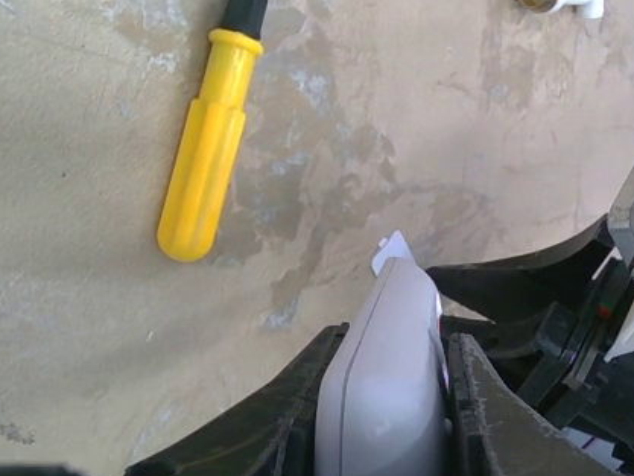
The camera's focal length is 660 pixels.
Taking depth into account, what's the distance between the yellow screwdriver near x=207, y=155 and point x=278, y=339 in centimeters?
It's about 10.1 centimetres.
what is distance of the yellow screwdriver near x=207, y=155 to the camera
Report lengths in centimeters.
23.4 centimetres from the camera.
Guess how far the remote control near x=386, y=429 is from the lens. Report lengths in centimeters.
It's 9.5 centimetres away.
